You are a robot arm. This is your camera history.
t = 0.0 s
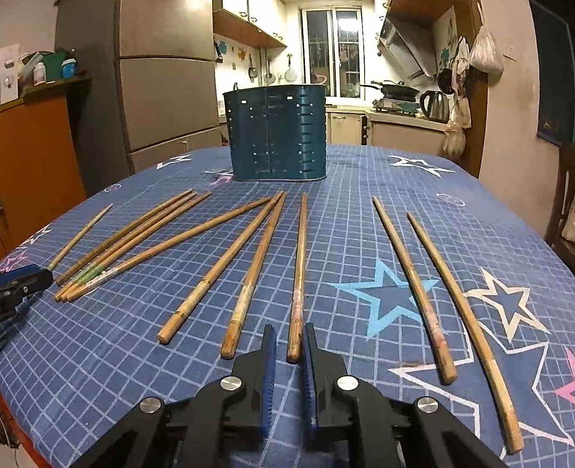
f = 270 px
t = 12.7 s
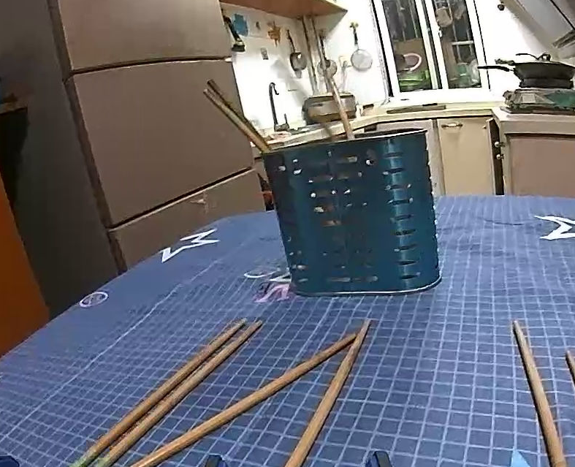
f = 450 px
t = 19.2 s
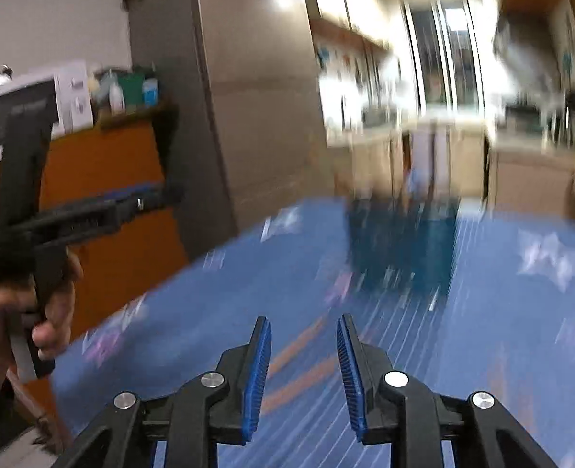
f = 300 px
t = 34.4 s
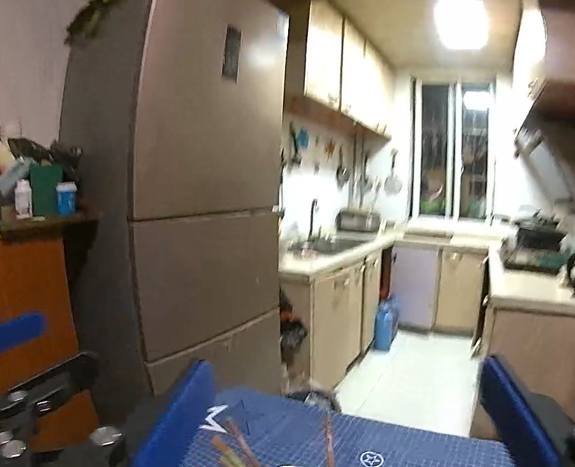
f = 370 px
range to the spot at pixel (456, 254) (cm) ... 262.8
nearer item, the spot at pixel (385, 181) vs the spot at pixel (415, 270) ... spot at pixel (415, 270)
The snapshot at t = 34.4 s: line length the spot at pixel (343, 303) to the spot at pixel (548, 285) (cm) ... 107.5
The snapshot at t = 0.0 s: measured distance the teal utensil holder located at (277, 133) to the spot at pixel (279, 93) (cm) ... 5.8
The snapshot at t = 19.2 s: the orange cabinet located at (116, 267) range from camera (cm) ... 85.6
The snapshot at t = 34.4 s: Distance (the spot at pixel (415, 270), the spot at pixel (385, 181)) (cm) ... 92.7
